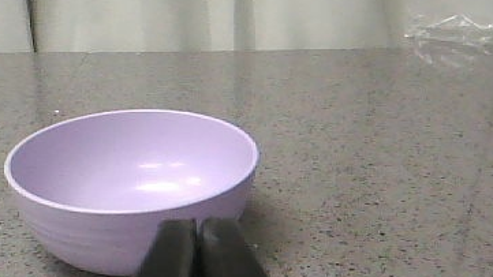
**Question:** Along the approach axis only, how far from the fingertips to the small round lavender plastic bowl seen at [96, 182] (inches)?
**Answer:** 10.3

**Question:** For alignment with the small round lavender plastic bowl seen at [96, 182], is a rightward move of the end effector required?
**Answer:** No.

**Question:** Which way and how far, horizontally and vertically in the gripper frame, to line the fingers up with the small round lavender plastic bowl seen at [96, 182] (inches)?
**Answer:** left: 2.3 / down: 4.8

